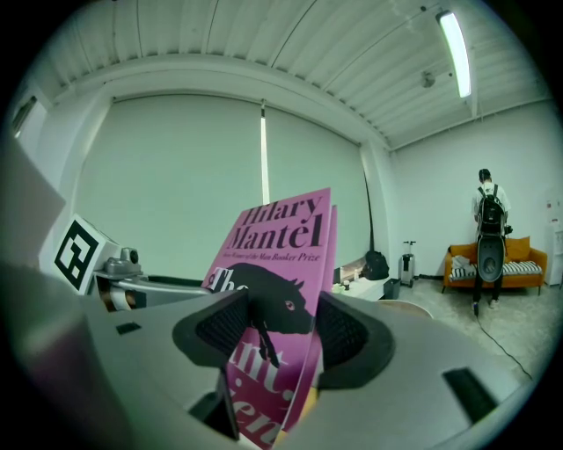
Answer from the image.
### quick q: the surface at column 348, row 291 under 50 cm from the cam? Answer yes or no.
no

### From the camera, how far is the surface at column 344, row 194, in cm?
Depth: 159.4 cm.

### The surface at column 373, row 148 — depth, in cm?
Approximately 180.5 cm.

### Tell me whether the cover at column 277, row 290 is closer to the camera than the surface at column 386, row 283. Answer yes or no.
yes

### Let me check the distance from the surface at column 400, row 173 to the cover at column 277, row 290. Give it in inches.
It comes to 132.7 in.

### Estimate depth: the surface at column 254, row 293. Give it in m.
Roughly 0.102 m.

